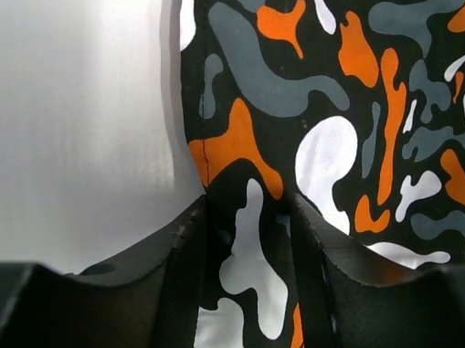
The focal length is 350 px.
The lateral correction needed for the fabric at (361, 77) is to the right.
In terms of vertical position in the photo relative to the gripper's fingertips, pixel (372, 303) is further down.
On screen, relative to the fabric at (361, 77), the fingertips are lower.
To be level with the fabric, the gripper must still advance 50 millimeters.
